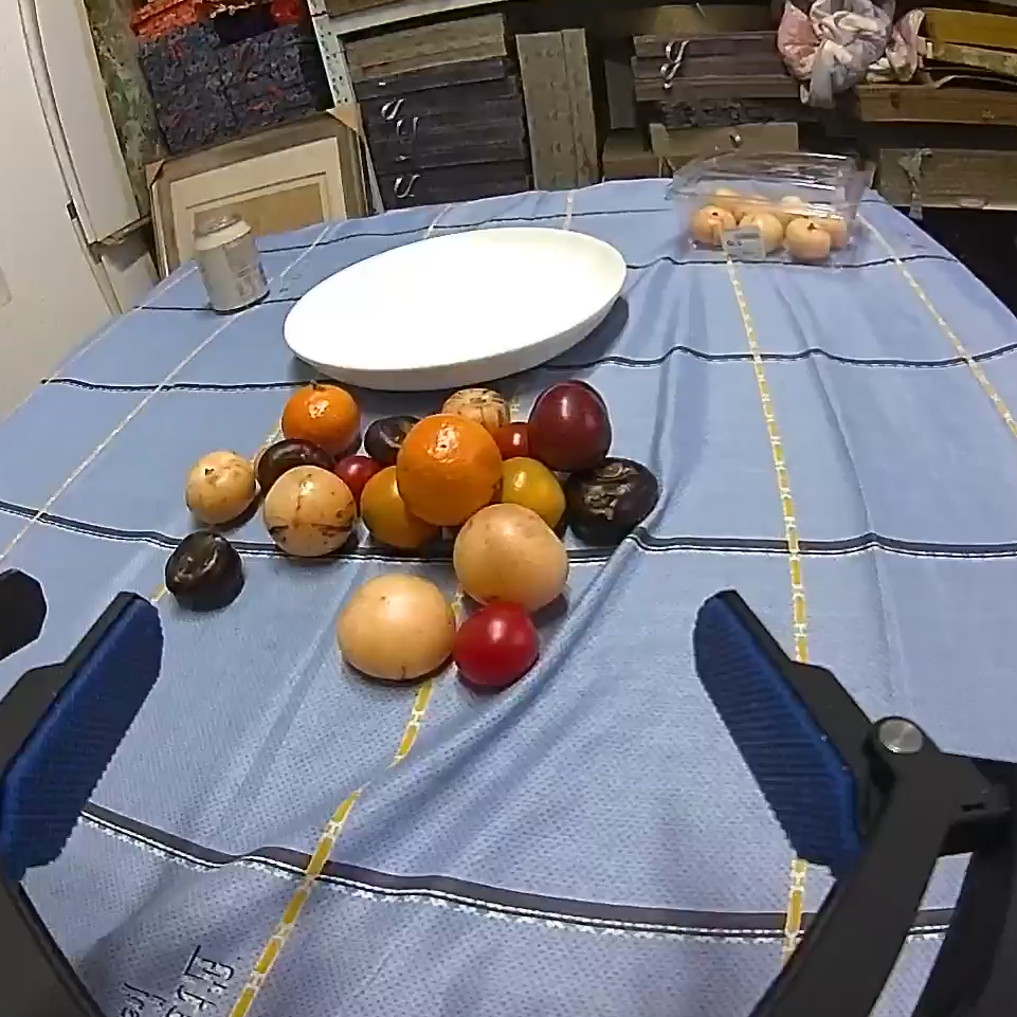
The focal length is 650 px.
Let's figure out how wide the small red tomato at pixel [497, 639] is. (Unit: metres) Probably around 0.032 m.
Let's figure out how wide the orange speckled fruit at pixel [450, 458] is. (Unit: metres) Probably around 0.043 m.
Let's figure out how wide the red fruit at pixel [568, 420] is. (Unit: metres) Probably around 0.038 m.
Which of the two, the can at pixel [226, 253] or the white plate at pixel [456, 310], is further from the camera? The can is further.
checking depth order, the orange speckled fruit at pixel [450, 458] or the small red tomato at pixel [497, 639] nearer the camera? The small red tomato, I think.
